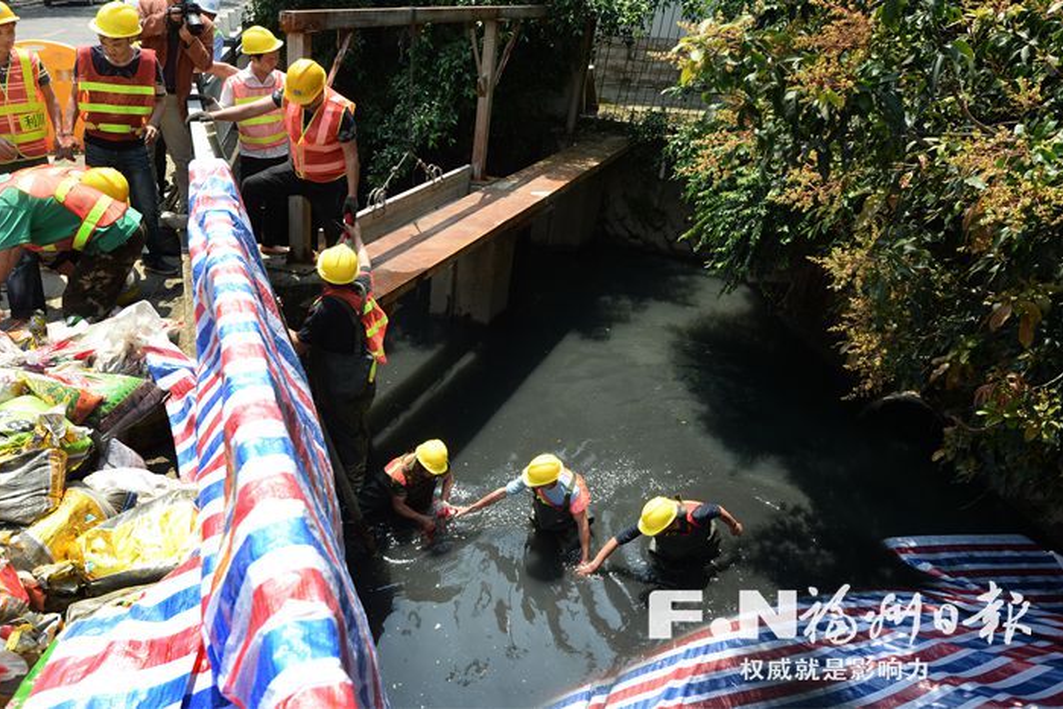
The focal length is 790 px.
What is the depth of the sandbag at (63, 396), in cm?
334.9
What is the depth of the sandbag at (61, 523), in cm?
279.9
